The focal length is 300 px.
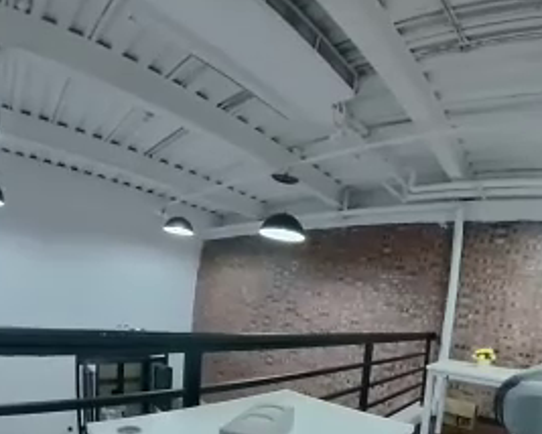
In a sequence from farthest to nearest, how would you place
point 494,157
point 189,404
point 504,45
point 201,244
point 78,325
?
point 201,244 > point 78,325 > point 494,157 > point 504,45 > point 189,404

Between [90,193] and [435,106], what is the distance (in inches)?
218.36

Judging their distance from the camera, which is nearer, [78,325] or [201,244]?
[78,325]

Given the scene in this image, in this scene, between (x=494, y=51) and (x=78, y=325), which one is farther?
(x=78, y=325)

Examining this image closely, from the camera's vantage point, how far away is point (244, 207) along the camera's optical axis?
594.1 centimetres

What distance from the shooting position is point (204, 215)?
7.030 meters

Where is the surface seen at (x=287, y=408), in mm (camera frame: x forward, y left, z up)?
(767, -22, -538)

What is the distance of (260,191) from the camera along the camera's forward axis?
5622mm

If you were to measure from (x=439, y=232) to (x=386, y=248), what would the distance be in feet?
2.479

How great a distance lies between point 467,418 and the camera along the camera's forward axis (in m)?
2.195

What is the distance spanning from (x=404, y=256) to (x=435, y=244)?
437mm

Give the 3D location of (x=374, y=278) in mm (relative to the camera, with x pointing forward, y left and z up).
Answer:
(3921, -1373, -798)

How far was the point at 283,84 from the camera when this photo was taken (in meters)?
2.311

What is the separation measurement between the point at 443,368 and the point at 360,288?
6.895 feet

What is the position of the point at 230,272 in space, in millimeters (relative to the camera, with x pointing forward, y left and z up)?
(6306, 836, -1093)

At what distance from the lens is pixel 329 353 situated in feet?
13.290

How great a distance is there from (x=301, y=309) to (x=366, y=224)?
66.53 inches

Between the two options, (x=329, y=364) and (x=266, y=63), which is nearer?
(x=266, y=63)

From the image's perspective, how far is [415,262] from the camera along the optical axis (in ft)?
11.730

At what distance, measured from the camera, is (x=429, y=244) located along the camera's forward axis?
3514mm

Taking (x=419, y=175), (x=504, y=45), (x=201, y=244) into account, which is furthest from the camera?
(x=201, y=244)

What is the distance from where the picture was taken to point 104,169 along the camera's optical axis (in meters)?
5.402

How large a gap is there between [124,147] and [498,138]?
4.649m
